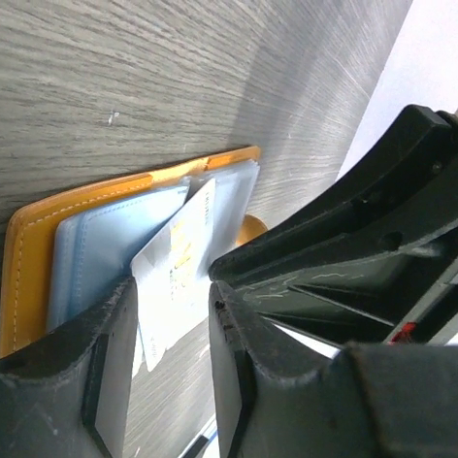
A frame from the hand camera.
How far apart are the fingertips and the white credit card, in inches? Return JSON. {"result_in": 1.1}
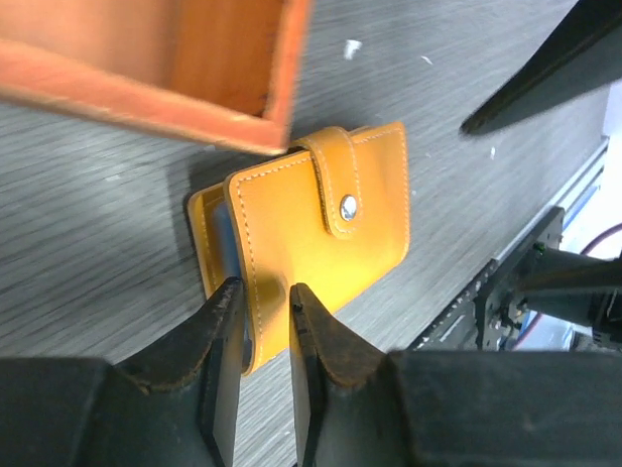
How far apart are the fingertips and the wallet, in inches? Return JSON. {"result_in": 1.1}
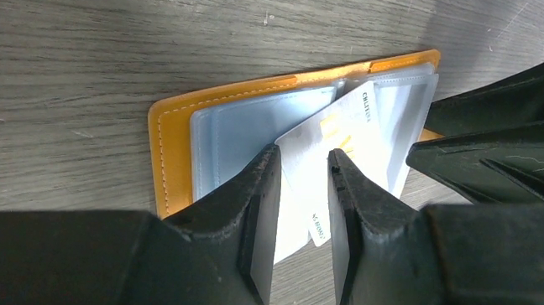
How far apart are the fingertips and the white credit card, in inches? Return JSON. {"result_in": 1.1}
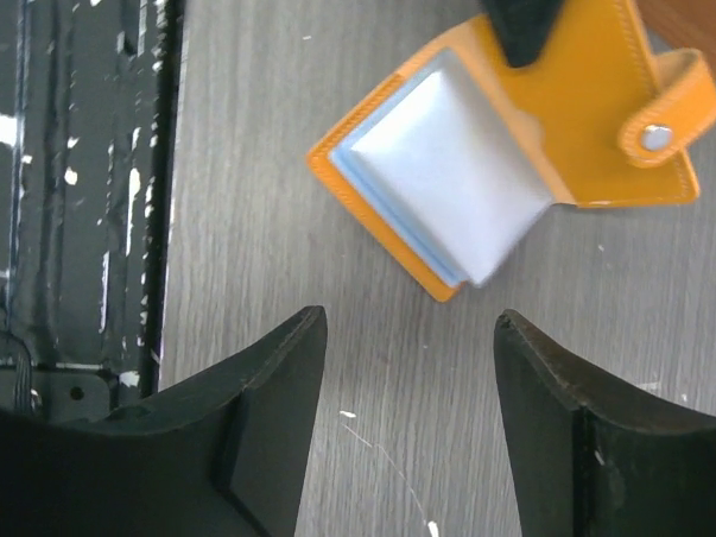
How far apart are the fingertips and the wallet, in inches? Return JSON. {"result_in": 4.4}
